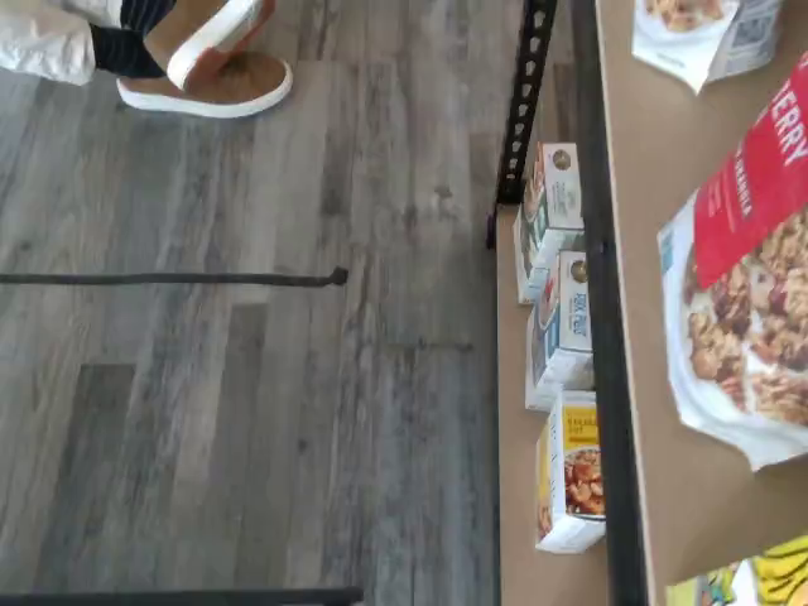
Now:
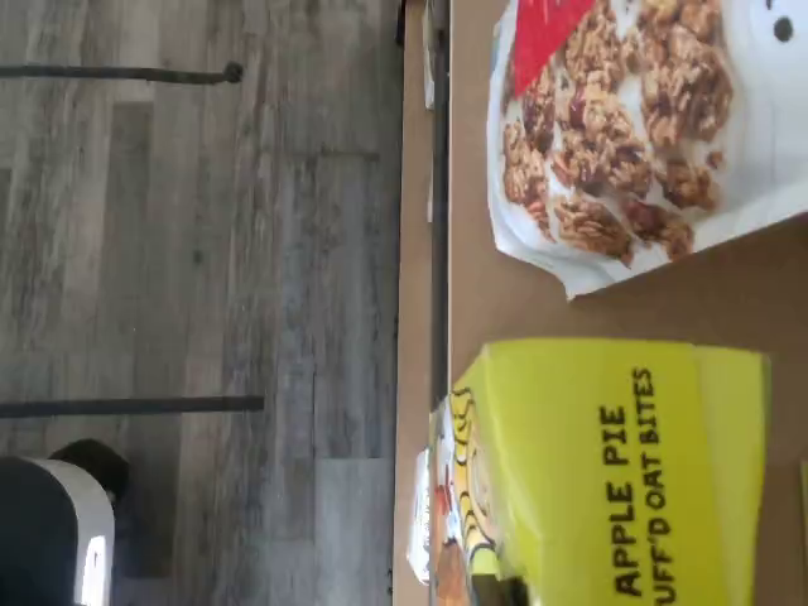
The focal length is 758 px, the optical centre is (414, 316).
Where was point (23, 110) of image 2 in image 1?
[150, 312]
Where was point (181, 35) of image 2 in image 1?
[294, 246]
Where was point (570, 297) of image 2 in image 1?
[754, 468]
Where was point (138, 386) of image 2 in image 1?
[239, 576]
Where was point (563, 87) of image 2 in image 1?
[760, 281]
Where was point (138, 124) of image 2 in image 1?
[252, 323]
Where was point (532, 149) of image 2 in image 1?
[726, 333]
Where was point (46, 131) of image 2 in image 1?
[170, 330]
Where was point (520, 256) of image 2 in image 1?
[705, 429]
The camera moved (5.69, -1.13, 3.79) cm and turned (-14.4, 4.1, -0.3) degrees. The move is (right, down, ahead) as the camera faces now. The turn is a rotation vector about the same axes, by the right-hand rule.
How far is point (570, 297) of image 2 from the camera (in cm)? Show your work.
In image 1: (754, 468)
Lens distortion: small
Without the rotation = (754, 468) rotated by (14.4, -4.1, 0.3) degrees = (685, 275)
Disparity in x = 685 - 570 = 115 px
Pixels from centre = 685 - 414 = 271 px
Depth = (focal length · move right - pixels from centre · move ahead) / disparity = (758 · 5.69 - 271 · 3.79) / 115 = (4313.02 - 1027.09) / 115 = 3285.93 / 115 = 28.6 cm
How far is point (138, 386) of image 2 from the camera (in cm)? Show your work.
In image 1: (239, 576)
Lens distortion: small
Without the rotation = (239, 576) rotated by (14.4, -4.1, 0.3) degrees = (190, 378)
Disparity in x = 190 - 138 = 52 px
Pixels from centre = 190 - 414 = -224 px
Depth = (focal length · move right - pixels from centre · move ahead) / disparity = (758 · 5.69 - (-224) · 3.79) / 52 = (4313.02 - (-848.96)) / 52 = 5161.98 / 52 = 99.3 cm
